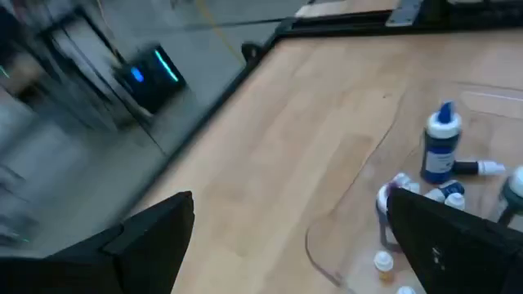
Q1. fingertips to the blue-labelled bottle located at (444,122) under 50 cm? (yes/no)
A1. yes

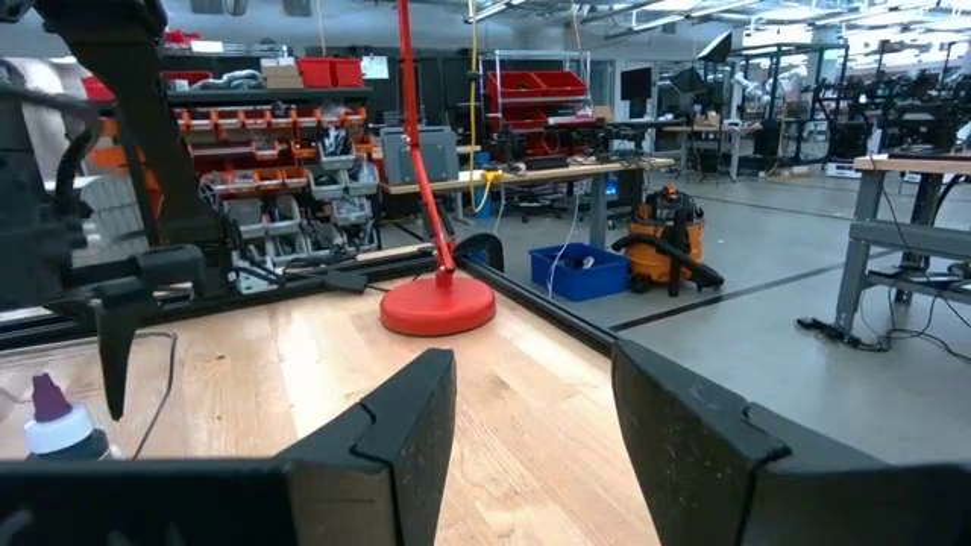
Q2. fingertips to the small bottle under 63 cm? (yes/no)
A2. yes

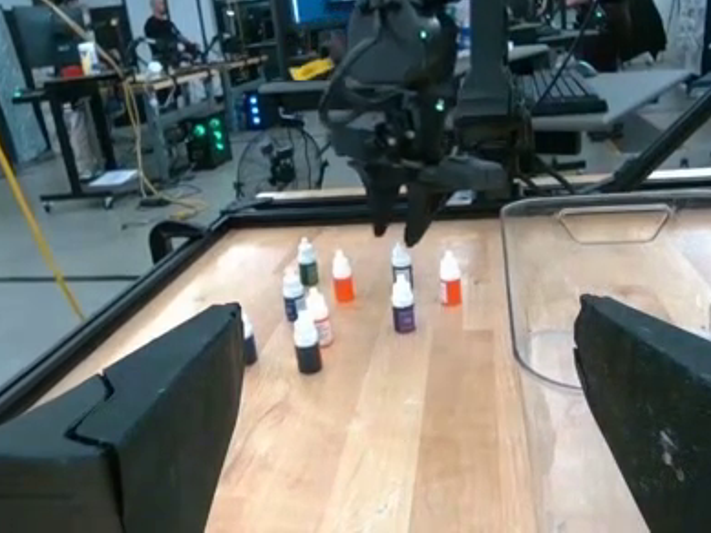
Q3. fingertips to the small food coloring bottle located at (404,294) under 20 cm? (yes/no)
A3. no

